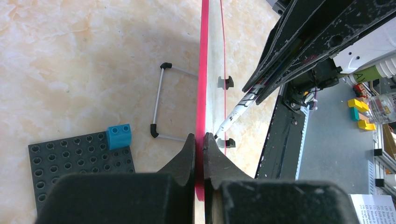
Check whether the width of the blue brick at x=117, y=136 is under 5.9 cm.
yep
What depth does the camera see the blue brick at x=117, y=136 at (centimeters)?
29.6
